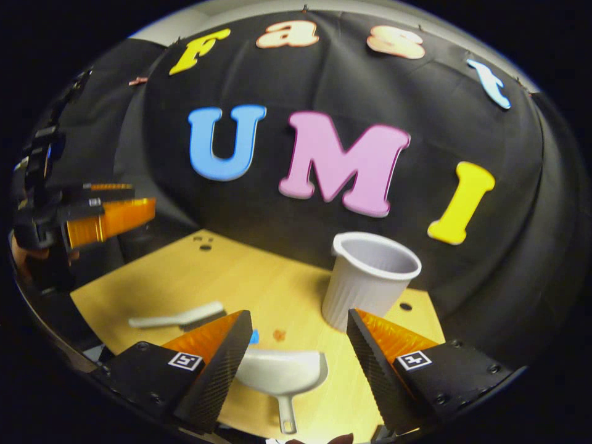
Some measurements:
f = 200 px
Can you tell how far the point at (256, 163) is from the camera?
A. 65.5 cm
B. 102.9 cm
A
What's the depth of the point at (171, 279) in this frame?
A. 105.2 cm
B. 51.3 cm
B
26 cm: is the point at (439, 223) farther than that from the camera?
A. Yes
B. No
A
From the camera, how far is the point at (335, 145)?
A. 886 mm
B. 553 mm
B
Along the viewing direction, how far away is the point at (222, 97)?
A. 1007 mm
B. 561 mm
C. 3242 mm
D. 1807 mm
B
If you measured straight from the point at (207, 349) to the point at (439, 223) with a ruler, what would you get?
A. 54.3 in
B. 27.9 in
B
